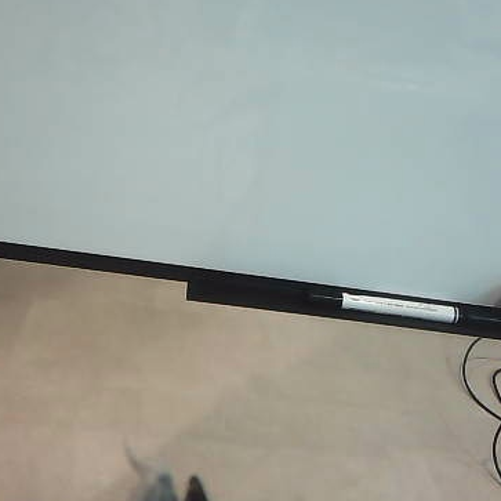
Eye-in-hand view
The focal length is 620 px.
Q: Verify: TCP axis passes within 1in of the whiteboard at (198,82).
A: No.
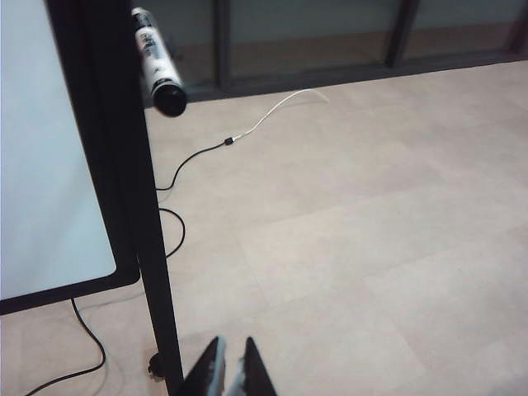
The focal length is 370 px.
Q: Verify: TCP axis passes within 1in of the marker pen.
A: No.
